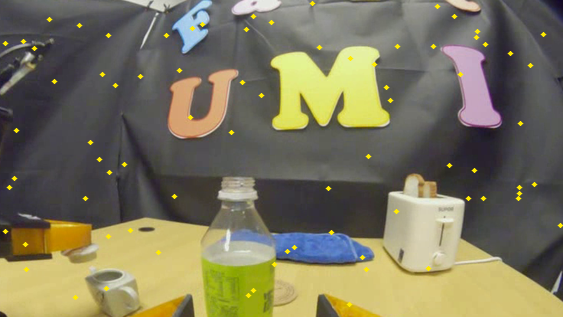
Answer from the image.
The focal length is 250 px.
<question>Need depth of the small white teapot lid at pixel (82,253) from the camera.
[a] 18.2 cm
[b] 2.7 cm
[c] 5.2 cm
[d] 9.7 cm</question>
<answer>a</answer>
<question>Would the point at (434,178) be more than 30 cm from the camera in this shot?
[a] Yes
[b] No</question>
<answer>a</answer>
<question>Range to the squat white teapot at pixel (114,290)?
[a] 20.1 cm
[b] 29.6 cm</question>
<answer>a</answer>
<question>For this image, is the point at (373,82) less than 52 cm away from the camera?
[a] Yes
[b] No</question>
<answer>b</answer>
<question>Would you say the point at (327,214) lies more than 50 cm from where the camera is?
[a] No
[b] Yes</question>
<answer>b</answer>
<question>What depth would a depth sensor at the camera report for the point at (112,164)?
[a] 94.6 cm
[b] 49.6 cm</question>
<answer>a</answer>
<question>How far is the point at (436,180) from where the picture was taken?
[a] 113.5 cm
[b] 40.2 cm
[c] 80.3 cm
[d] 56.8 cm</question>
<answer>d</answer>
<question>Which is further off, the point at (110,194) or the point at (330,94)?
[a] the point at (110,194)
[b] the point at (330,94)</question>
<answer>a</answer>
